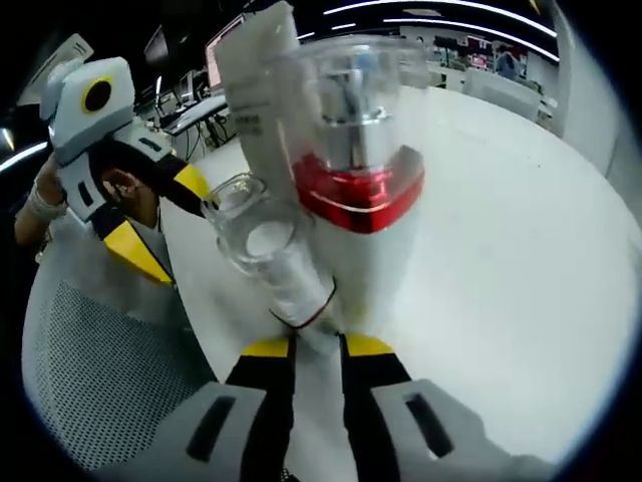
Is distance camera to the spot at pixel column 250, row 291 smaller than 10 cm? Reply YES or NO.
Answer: NO
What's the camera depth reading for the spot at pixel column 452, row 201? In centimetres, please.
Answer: From where the picture was taken, the spot at pixel column 452, row 201 is about 21.6 cm away.
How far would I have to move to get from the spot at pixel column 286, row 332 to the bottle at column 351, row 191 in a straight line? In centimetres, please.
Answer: The distance from the spot at pixel column 286, row 332 to the bottle at column 351, row 191 is 14.0 cm.
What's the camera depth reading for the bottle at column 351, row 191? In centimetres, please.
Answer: The bottle at column 351, row 191 is at a depth of 5.5 cm.
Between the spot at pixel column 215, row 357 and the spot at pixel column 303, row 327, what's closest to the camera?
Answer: In this photo, of the spot at pixel column 215, row 357 and the spot at pixel column 303, row 327, the one closer to the camera is the spot at pixel column 303, row 327.
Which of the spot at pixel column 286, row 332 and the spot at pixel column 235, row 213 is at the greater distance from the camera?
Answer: Comparing the spot at pixel column 235, row 213 and the spot at pixel column 286, row 332, the more distant object is the spot at pixel column 286, row 332.
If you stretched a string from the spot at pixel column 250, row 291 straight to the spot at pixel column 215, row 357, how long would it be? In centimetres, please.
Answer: The real-world distance between the spot at pixel column 250, row 291 and the spot at pixel column 215, row 357 is approximately 7.4 cm.
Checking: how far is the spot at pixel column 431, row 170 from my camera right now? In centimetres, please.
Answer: The spot at pixel column 431, row 170 sits 26.1 cm from the camera.
